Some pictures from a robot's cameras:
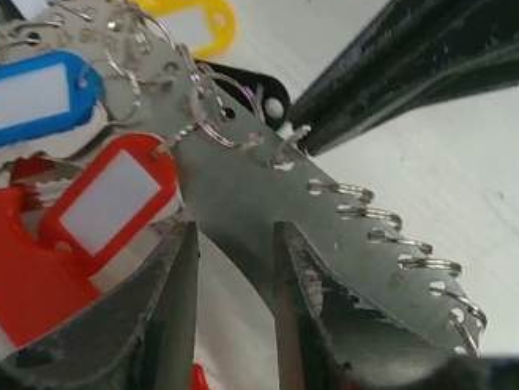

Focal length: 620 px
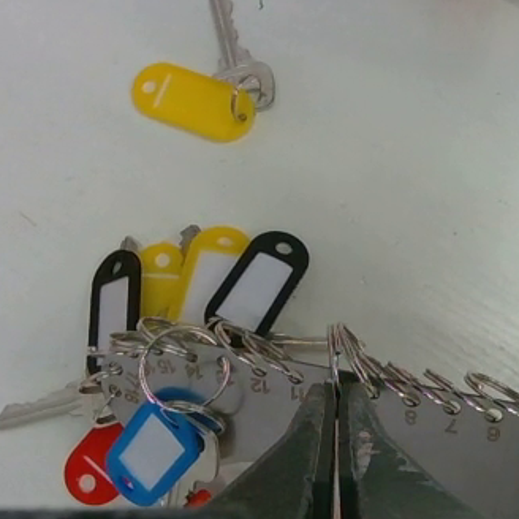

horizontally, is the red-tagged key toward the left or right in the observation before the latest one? left
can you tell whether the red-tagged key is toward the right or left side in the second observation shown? left
